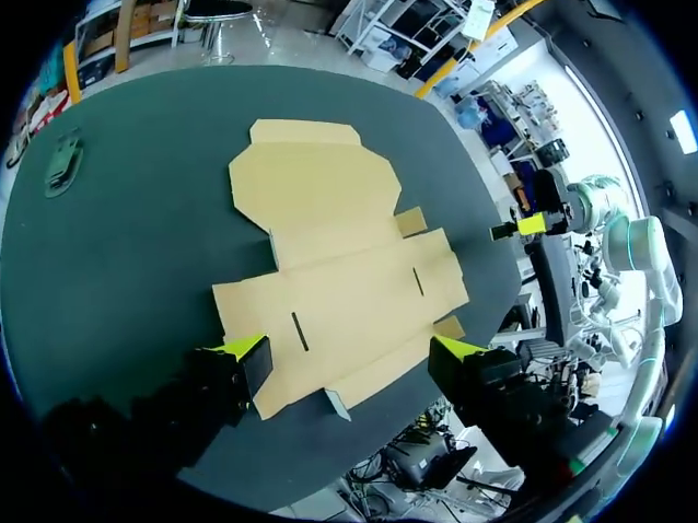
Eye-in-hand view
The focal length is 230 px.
What distance separates the spot at (460, 99) from the spot at (474, 430) in mm?
Approximately 4849 mm.
What distance separates the spot at (524, 274) from the spot at (355, 91) in mm?
Approximately 1319 mm.
What distance separates the spot at (253, 259) from the spot at (523, 322) in mm?
Approximately 2181 mm.
Work out how far the spot at (253, 259) is from the camera's viewpoint. Measure in mm.
Approximately 231 mm.
Is the spot at (474, 430) nearer than 900 mm to the camera or not? True or false?
False.
Compute the depth of the spot at (523, 322) in camera coordinates. Measure in mm.
Approximately 1564 mm.
Measured from the camera, is the spot at (266, 188) farther than the spot at (460, 99)? True or false?
False.
